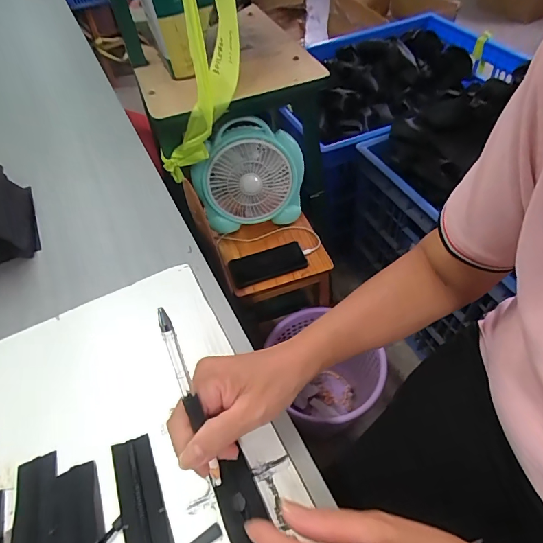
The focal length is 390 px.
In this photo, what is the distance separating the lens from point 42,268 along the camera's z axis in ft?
1.667

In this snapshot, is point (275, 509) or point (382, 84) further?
point (382, 84)

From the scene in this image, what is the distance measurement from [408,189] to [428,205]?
64mm

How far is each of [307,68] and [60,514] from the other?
0.749 m

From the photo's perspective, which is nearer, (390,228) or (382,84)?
(390,228)

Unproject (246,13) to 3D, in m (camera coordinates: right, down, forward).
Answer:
(-0.055, -0.587, 0.911)

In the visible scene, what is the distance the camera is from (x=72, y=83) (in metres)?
1.015

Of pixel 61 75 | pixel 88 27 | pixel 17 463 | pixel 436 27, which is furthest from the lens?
pixel 88 27

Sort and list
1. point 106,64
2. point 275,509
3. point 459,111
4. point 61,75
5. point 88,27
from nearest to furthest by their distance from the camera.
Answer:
point 275,509, point 459,111, point 61,75, point 88,27, point 106,64

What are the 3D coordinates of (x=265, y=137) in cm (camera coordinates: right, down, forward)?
(-1.2, -27.6, 81.7)

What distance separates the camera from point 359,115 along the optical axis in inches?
48.60

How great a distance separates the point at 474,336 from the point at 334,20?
5.479 ft

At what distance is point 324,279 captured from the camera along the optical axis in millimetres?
876

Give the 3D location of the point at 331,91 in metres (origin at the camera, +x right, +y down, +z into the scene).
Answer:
(0.186, -0.556, 1.224)

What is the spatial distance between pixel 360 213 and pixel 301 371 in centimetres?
93.3

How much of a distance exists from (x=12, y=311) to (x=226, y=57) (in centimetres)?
53.2

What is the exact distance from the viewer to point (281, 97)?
0.746 meters

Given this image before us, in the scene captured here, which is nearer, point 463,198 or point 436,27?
point 463,198

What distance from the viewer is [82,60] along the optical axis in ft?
3.170

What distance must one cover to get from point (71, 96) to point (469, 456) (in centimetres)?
114.0

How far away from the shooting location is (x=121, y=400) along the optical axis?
14.16 inches

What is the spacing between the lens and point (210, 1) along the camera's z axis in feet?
2.345

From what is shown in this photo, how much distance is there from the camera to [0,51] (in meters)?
1.069
